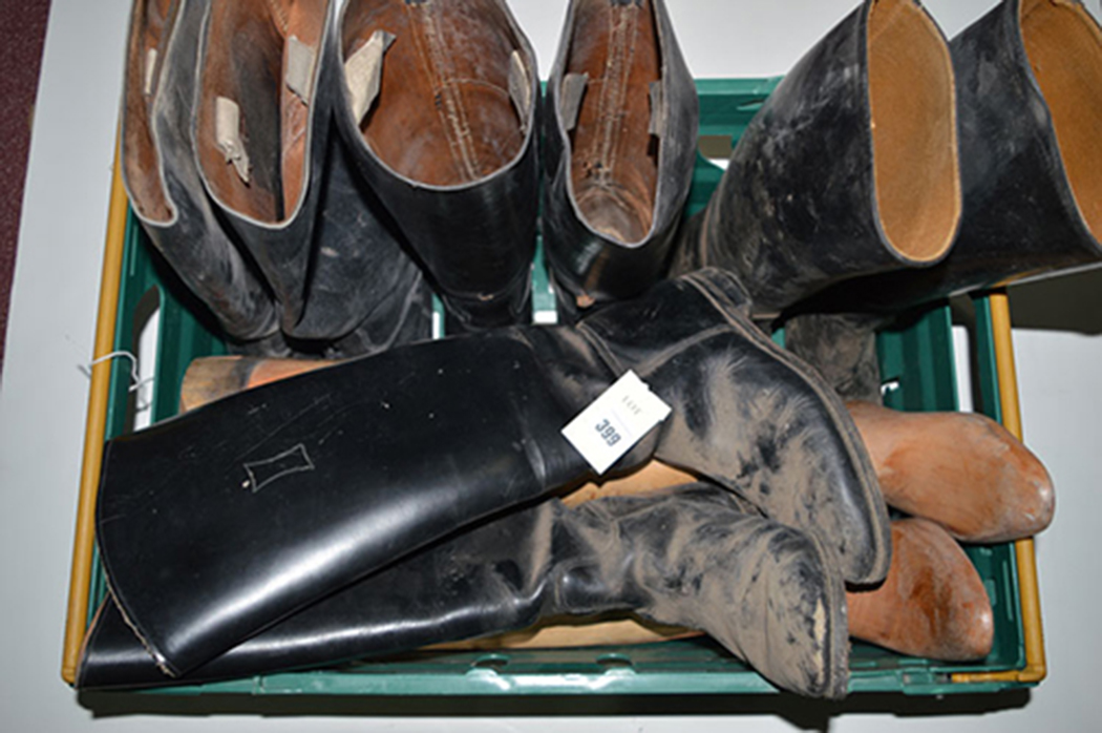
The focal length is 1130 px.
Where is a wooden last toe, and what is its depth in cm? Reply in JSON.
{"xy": [926, 599], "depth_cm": 67.2}
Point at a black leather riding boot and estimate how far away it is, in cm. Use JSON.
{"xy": [461, 458], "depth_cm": 61.3}
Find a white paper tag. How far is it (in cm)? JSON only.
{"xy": [615, 422], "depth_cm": 64.4}
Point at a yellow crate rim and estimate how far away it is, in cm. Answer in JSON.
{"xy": [92, 430], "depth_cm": 67.2}
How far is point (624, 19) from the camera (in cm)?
69.5
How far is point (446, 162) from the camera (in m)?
0.78
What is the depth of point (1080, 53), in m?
0.68
